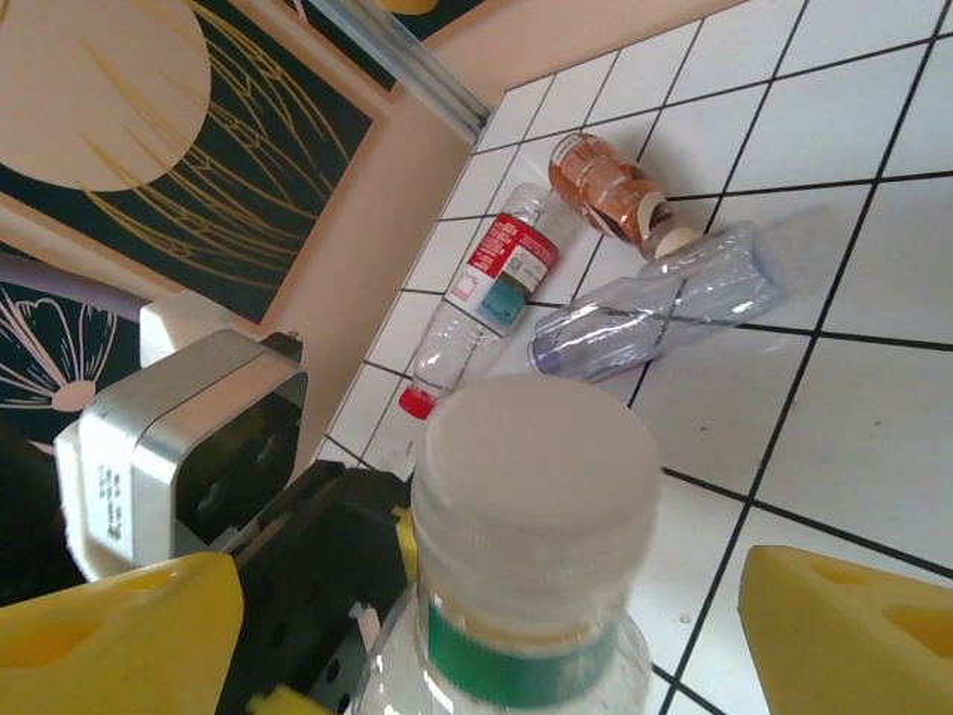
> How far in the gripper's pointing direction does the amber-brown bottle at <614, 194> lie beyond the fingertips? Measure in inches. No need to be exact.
14 in
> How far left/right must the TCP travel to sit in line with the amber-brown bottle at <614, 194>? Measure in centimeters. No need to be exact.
right 10 cm
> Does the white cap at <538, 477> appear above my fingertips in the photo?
yes
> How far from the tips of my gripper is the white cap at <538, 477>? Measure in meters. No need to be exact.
0.02 m
